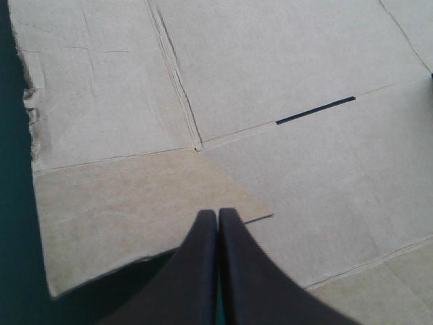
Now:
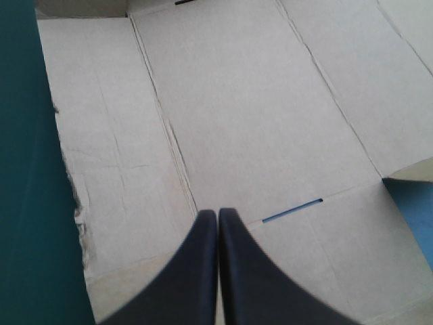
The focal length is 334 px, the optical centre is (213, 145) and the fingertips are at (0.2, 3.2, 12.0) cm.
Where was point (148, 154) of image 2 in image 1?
[128, 39]
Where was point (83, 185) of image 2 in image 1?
[38, 65]
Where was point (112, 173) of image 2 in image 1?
[78, 55]
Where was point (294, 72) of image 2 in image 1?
out of view
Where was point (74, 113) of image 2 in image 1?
out of view
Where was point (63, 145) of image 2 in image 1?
[14, 18]
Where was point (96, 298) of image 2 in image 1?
[44, 191]
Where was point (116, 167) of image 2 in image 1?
[84, 49]
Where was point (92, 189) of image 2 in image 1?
[50, 70]
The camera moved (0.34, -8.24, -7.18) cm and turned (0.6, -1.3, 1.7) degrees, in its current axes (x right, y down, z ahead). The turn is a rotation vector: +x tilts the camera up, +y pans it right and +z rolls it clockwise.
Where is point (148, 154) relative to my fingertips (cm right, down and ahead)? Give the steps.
Match in image 1: (128, 39)
Lens distortion: small
With the camera's turn undone = (128, 39) rotated by (-0.6, 1.3, -1.7) degrees = (133, 46)
Shift in y = 46 − 154 = -108 px
Pixels from centre = 46 − 145 = -99 px
Depth = (focal length × move down − pixels from centre × move ahead) ÷ shift = (334 × (-8.24) − (-99) × (-7.18)) ÷ (-108) = (-2752.16 − 710.82) ÷ (-108) = -3462.98 ÷ (-108) = 32.1 cm
Right of the camera = (x − centre x) × depth ÷ focal length = (148 − 213) × 32.1 ÷ 334 = -6.2 cm
Down from the camera = (y − centre y) × depth ÷ focal length = (154 − 145) × 32.1 ÷ 334 = 0.9 cm
Offset = (right, down, depth) − fingertips = (-6.2, 0.9, 32.1) − (0.2, 3.2, 12.0) = (-6.4, -2.3, 20.1) cm
Is that point where the fingertips would close? no
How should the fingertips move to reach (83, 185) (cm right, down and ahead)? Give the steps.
Match in image 1: (38, 65)
Lens distortion: small
With the camera's turn undone = (38, 65) rotated by (-0.6, 1.3, -1.7) degrees = (46, 75)
Shift in y = 75 − 185 = -110 px
Pixels from centre = 75 − 145 = -70 px
Depth = (focal length × move down − pixels from centre × move ahead) ÷ shift = (334 × (-8.24) − (-70) × (-7.18)) ÷ (-110) = (-2752.16 − 502.6) ÷ (-110) = -3254.76 ÷ (-110) = 29.6 cm
Right of the camera = (x − centre x) × depth ÷ focal length = (83 − 213) × 29.6 ÷ 334 = -11.5 cm
Down from the camera = (y − centre y) × depth ÷ focal length = (185 − 145) × 29.6 ÷ 334 = 3.5 cm
Offset = (right, down, depth) − fingertips = (-11.5, 3.5, 29.6) − (0.2, 3.2, 12.0) = (-11.7, 0.3, 17.6) cm
Is that point where the fingertips would close? no
